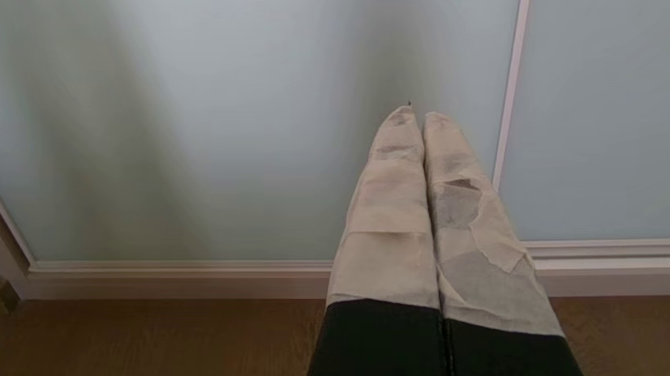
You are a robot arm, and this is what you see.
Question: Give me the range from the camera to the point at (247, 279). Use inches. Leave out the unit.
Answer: 38.0

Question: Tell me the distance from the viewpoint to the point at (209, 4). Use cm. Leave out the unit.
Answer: 65.4

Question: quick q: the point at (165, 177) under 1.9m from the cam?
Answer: Yes.

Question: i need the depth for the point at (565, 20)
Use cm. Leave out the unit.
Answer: 63.9

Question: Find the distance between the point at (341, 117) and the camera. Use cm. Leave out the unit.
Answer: 74.9

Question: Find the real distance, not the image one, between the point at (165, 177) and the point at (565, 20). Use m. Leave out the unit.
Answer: 0.625

